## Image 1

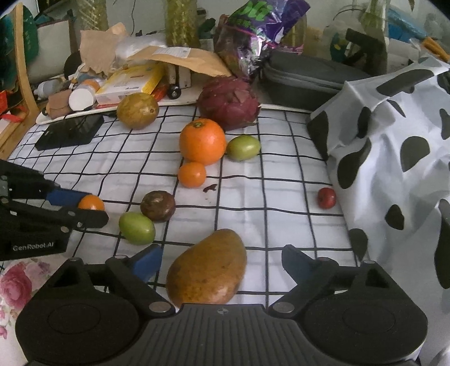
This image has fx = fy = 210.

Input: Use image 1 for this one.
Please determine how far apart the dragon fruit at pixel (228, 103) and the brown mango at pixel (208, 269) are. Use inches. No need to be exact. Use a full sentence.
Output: The segment joining the dragon fruit at pixel (228, 103) and the brown mango at pixel (208, 269) has a length of 7 inches.
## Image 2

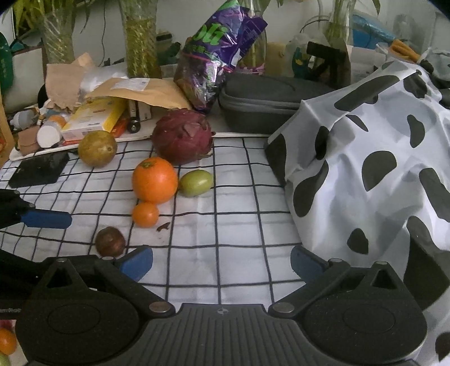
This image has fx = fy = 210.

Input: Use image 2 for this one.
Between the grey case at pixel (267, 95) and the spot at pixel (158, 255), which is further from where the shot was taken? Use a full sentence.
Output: Between the spot at pixel (158, 255) and the grey case at pixel (267, 95), the object deeper in the scene is the grey case at pixel (267, 95).
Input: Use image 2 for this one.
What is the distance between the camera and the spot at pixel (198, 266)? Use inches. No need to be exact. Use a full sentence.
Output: The spot at pixel (198, 266) appears at a camera distance of 7 inches.
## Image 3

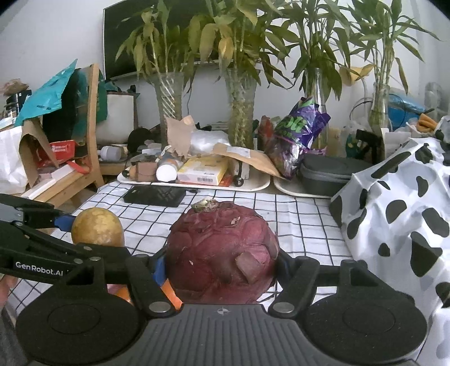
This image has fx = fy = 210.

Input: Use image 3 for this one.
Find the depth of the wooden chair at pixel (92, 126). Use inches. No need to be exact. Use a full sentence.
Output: Measured from the camera, the wooden chair at pixel (92, 126) is 31 inches away.
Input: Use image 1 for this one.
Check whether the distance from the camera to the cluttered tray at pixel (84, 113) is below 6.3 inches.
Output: no
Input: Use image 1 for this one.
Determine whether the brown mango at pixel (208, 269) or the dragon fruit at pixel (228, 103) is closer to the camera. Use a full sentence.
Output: In the depth comparison of the brown mango at pixel (208, 269) and the dragon fruit at pixel (228, 103), the closer one is the brown mango.
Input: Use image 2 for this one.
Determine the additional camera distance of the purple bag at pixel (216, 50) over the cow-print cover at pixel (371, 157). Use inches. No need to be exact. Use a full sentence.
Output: The purple bag at pixel (216, 50) sits deeper in the scene than the cow-print cover at pixel (371, 157), by 4 inches.
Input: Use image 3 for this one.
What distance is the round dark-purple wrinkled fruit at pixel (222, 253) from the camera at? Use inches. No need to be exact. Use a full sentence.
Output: From where the picture was taken, the round dark-purple wrinkled fruit at pixel (222, 253) is about 4 inches away.
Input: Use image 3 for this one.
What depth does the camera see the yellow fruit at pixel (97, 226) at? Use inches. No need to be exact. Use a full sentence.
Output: In camera coordinates, the yellow fruit at pixel (97, 226) has a depth of 6 inches.
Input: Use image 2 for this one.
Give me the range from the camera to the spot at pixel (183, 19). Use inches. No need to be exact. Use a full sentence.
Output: The z-distance from the camera to the spot at pixel (183, 19) is 25 inches.
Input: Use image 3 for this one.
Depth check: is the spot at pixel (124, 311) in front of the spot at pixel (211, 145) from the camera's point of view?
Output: yes
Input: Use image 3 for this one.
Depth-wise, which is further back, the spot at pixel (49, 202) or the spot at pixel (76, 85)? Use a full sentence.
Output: Measured from the camera, the farther of the spot at pixel (49, 202) and the spot at pixel (76, 85) is the spot at pixel (76, 85).
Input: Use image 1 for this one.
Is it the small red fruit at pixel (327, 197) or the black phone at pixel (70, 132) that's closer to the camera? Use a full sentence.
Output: Comparing the small red fruit at pixel (327, 197) and the black phone at pixel (70, 132), the smaller distance from the camera belongs to the small red fruit.
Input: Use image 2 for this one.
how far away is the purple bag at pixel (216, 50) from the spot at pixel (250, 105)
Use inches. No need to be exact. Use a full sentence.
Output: The spot at pixel (250, 105) and the purple bag at pixel (216, 50) are 5 inches apart.
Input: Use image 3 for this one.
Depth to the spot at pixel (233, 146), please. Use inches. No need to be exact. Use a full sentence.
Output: The spot at pixel (233, 146) is at a depth of 24 inches.
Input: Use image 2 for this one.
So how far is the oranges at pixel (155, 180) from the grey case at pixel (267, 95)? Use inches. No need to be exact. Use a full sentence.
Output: Taking depth into account, the oranges at pixel (155, 180) and the grey case at pixel (267, 95) are 7 inches apart.
